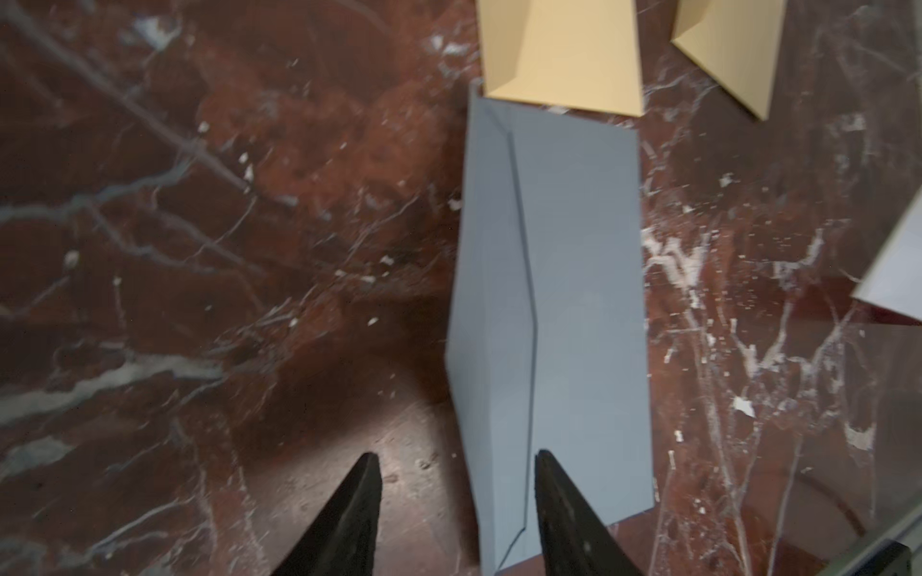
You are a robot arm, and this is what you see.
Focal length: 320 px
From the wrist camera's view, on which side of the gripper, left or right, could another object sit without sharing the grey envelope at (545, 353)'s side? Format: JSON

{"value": "left"}

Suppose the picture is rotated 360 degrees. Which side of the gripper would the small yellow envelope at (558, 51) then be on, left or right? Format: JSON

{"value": "right"}

